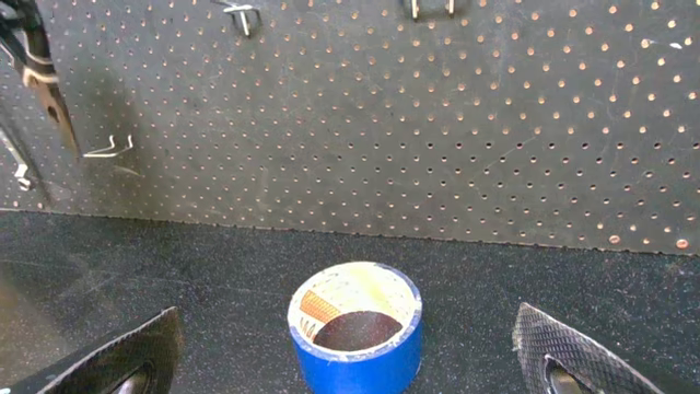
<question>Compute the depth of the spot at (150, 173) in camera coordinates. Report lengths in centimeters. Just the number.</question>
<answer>46.7</answer>
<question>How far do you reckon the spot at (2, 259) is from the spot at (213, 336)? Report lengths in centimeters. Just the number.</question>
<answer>34.2</answer>
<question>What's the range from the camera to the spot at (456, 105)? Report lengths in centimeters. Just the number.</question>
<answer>32.4</answer>
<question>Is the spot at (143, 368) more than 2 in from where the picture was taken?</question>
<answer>yes</answer>
